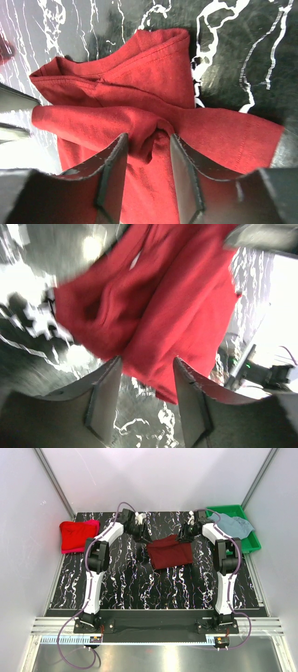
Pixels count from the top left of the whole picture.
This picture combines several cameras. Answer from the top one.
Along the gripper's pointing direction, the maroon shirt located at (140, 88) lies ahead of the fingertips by 52 millimeters.
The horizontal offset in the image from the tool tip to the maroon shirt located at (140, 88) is 8 millimeters to the left.
